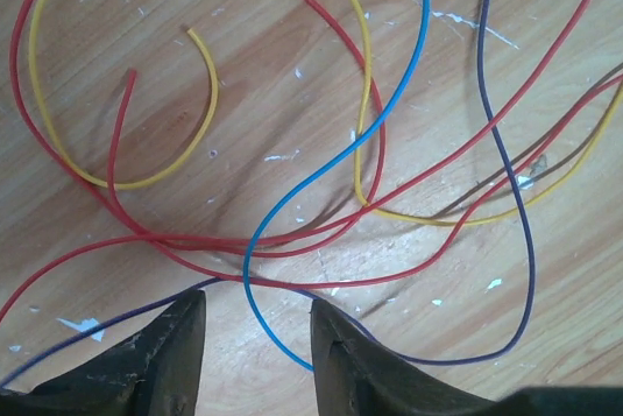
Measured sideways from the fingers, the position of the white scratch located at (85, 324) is 6.4 cm to the left.
